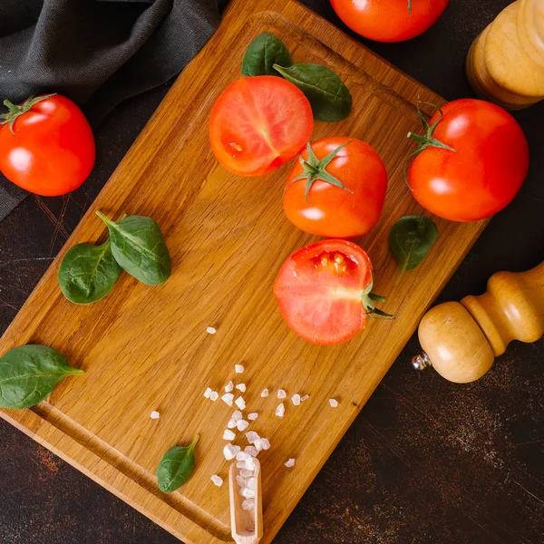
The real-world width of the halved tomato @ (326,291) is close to 7 centimetres.
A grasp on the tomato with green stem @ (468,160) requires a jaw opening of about 8 centimetres.
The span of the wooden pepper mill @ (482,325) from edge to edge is 4 centimetres.
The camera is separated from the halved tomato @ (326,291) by 57 centimetres.
